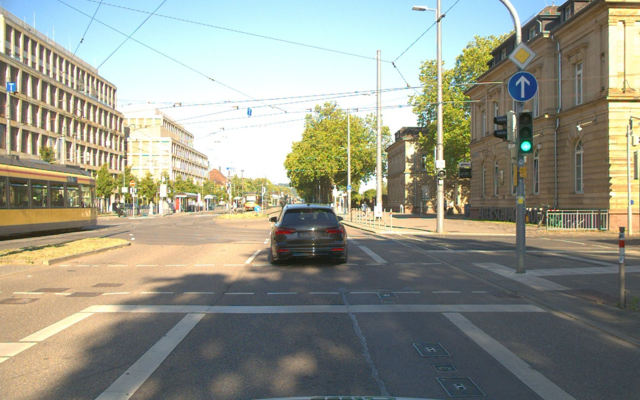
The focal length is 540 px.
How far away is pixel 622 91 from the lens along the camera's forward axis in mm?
25170

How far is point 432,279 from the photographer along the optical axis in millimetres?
10442

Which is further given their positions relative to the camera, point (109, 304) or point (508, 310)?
point (109, 304)

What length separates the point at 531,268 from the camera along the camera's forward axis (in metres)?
11.6

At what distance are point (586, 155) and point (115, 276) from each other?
78.8ft

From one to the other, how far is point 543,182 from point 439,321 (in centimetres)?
2651

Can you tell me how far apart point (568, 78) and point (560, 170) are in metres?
4.78

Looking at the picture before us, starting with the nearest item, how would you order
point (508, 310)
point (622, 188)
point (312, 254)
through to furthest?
point (508, 310)
point (312, 254)
point (622, 188)

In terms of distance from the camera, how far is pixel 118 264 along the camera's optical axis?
13.1m

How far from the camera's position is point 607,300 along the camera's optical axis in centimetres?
815

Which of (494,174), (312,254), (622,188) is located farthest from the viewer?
(494,174)

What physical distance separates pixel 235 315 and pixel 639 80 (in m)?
25.0

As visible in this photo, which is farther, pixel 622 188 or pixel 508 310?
pixel 622 188

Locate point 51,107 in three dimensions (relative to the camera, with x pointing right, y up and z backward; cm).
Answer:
(-4058, 1253, -7964)

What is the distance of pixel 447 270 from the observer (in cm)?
1171

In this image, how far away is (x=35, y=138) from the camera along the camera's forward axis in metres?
75.5

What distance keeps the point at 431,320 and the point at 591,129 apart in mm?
23355

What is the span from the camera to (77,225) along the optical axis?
94.6 feet

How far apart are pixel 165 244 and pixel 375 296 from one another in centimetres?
1266

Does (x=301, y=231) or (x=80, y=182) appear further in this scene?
(x=80, y=182)

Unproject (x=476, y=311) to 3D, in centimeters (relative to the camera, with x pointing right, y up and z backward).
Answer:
(210, -152, -748)

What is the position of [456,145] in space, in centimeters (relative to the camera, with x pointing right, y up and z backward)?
(1520, 569, -6212)

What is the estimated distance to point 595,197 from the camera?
86.2ft
